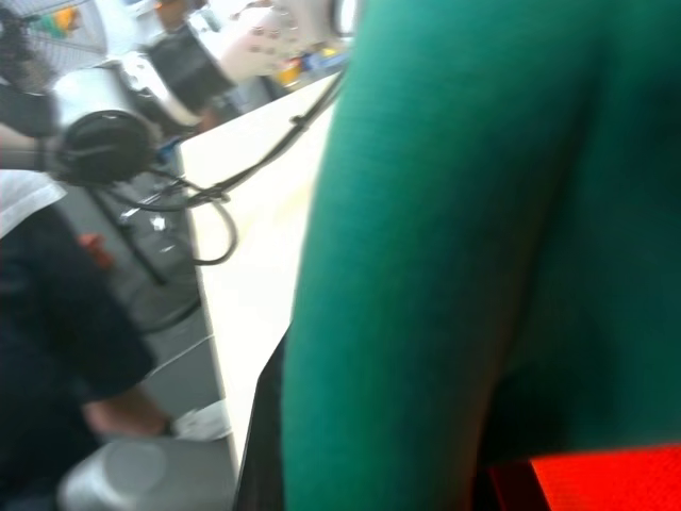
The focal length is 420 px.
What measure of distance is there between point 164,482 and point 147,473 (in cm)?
1.9

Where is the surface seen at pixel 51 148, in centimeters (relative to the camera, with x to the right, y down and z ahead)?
(-20.0, -7.5, 29.4)

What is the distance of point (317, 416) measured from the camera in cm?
5.9

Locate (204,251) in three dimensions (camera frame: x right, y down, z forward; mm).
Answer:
(-121, -3, 392)

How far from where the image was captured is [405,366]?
57 millimetres

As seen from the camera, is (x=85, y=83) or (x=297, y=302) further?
(x=85, y=83)

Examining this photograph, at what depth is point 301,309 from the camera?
6.2cm

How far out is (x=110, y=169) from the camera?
309 mm

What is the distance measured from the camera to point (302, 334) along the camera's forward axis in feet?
0.201

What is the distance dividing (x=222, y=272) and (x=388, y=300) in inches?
12.88

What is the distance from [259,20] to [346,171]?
27.3 centimetres

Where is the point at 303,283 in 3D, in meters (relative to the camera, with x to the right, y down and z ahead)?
(-0.005, 0.004, 0.062)

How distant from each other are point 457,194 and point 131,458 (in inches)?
17.95

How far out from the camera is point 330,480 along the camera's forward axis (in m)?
0.058

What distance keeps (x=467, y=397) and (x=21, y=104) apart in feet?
1.148

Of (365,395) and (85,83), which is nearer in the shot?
(365,395)

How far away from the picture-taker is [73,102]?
0.291 meters

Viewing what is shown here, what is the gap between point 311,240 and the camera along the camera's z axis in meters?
0.061

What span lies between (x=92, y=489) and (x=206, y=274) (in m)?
0.230

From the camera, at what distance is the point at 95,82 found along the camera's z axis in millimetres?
296
